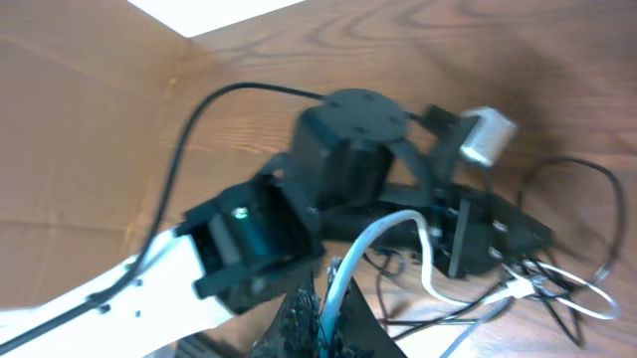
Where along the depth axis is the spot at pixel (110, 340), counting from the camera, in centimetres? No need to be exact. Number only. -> 18
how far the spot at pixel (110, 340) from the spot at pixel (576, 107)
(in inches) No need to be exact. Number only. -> 19
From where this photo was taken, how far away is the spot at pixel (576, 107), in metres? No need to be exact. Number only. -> 0.37
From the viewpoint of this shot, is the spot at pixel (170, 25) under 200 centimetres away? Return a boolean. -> True
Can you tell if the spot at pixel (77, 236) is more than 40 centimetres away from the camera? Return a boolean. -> True
